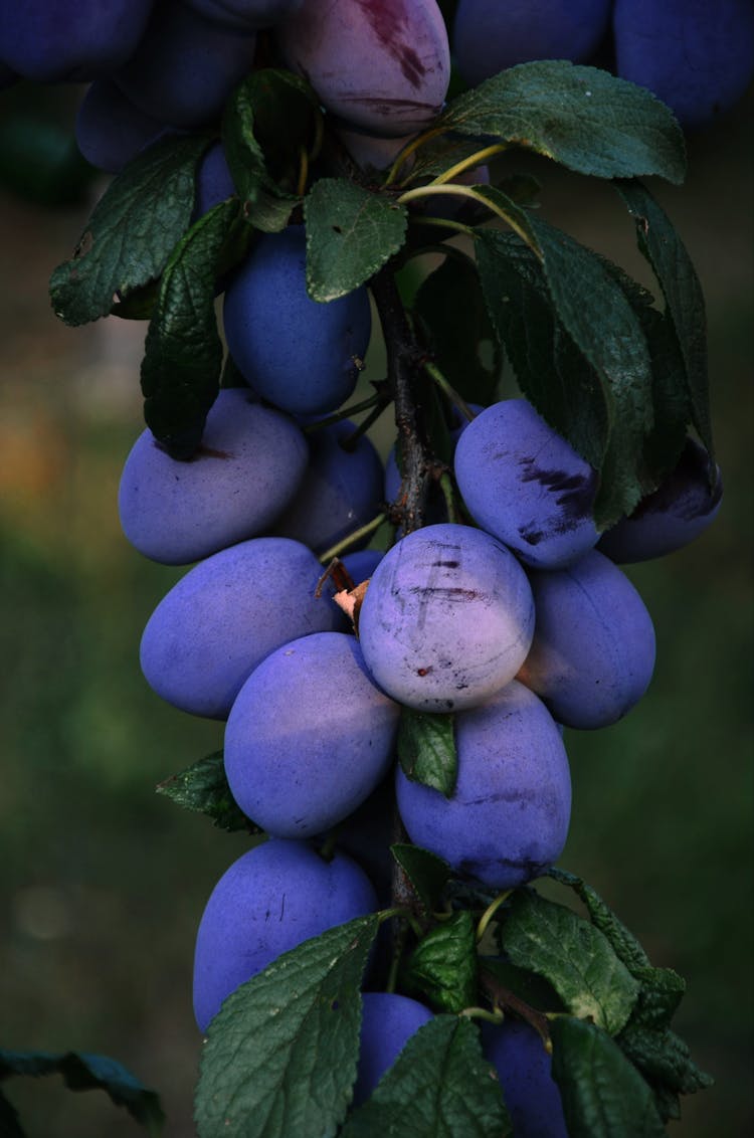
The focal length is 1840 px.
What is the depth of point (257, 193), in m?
0.383
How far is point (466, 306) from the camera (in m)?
0.460
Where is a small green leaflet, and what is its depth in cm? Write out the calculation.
Pixel: (675, 295)
Edge pixels: (640, 183), (711, 451)
Span in the image = sqrt((711 - 640)**2 + (451 - 183)**2) = 277 px
Physical span ~ 5.8 cm
Distance from the camera = focal length * physical span / span in the image = 1840 * 5.8 / 277 = 38.5 cm
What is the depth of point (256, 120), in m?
0.393
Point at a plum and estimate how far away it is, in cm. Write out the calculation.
Pixel: (496, 793)
Edge pixels: (466, 876), (532, 693)
Span in the image = sqrt((532 - 466)**2 + (876 - 693)**2) = 195 px
Physical span ~ 4.1 cm
Distance from the camera = focal length * physical span / span in the image = 1840 * 4.1 / 195 = 38.7 cm
